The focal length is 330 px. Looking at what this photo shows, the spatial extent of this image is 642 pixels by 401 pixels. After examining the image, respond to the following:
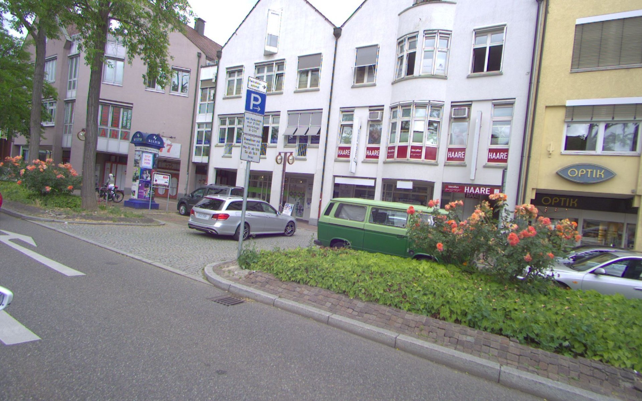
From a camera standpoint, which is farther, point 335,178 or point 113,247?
point 335,178

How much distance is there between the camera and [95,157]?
12563 mm

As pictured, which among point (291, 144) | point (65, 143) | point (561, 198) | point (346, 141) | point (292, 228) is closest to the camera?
point (292, 228)

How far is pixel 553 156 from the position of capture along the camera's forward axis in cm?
1422

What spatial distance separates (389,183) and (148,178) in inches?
555

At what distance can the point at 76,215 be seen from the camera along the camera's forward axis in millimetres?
11494

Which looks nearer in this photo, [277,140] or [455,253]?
[455,253]

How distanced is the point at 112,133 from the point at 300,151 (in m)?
16.4

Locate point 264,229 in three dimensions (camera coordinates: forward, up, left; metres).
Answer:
(12.81, -0.75, 2.25)

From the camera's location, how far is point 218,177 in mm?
30845

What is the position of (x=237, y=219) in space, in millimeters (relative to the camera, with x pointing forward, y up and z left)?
(11432, -325, 2945)

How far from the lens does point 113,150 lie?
27.0 m

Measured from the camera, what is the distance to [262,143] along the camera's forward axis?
6.72 meters

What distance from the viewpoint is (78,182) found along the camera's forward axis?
45.2 ft

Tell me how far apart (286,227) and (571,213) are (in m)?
13.8

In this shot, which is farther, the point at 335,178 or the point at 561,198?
the point at 335,178

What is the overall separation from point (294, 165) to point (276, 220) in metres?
8.38

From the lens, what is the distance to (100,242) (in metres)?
8.15

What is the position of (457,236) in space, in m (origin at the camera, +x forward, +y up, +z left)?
(5.94, -0.46, -2.42)

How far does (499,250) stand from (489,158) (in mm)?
12138

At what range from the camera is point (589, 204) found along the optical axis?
1533 centimetres

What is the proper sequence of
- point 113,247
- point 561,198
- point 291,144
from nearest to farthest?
point 113,247, point 561,198, point 291,144

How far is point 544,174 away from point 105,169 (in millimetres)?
33226
